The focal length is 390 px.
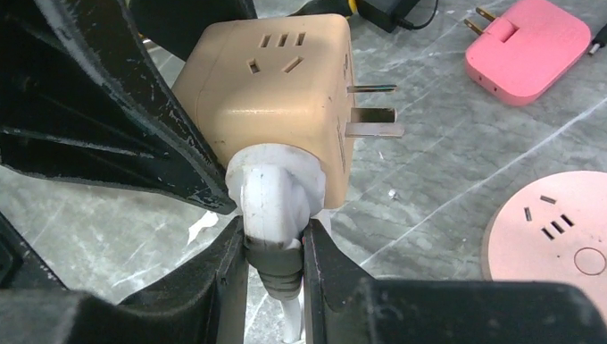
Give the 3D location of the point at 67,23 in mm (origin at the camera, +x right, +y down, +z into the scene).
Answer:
(-47, -29, 75)

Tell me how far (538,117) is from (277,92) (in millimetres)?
216

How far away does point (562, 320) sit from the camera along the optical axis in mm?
33

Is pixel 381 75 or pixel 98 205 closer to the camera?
pixel 381 75

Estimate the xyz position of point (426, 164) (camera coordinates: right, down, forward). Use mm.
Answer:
(86, -5, 274)

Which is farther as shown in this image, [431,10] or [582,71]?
[431,10]

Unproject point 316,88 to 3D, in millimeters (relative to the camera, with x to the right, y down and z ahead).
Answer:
(4, -26, 119)

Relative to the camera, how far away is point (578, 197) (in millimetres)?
217

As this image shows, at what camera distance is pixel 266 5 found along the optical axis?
1.148ft

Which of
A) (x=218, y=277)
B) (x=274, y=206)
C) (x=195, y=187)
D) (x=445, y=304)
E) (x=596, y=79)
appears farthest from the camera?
(x=596, y=79)

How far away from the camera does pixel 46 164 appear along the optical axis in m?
0.124

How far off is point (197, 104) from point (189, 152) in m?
0.016

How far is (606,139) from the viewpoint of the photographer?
24.5 centimetres

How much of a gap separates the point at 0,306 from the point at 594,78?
1.049ft

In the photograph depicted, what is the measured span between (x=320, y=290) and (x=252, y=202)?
0.045 meters

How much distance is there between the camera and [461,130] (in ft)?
0.895

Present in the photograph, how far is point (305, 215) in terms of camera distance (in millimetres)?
125

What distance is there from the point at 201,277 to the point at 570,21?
28.4 cm

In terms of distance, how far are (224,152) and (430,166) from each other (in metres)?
0.184

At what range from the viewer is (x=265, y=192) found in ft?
0.383

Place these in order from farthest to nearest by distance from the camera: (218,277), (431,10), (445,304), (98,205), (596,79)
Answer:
(98,205) > (431,10) > (596,79) > (218,277) > (445,304)

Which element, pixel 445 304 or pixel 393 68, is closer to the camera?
pixel 445 304

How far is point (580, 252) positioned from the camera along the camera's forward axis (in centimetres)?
21.1
